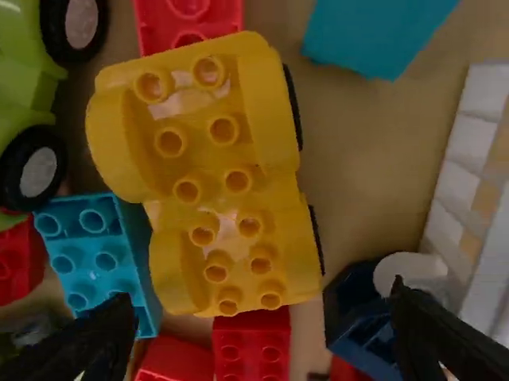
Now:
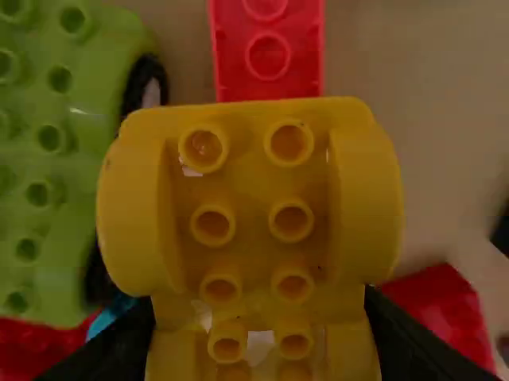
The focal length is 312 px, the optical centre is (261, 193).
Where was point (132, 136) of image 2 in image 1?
moved
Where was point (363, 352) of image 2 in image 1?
on the gripper
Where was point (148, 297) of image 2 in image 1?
on the gripper
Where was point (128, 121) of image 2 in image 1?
moved
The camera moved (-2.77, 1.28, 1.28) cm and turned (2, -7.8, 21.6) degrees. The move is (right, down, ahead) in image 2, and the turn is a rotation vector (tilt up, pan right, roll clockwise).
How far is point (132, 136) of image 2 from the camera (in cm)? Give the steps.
In image 1: it moved, so can't triangulate
Estimated depth ≈ 6.3 cm
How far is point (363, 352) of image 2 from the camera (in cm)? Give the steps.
In image 1: it moves with the camera, so can't triangulate
Estimated depth ≈ 6.9 cm
